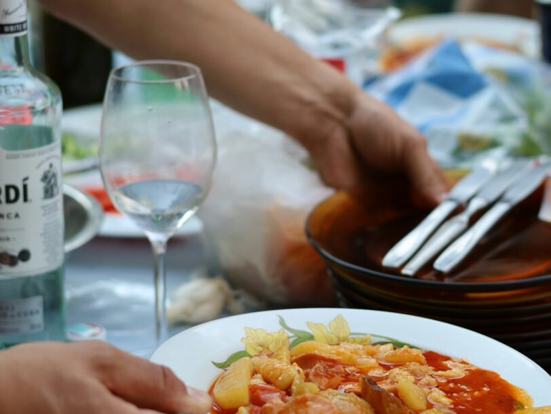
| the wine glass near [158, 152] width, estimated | 78mm |
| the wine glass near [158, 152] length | 188mm |
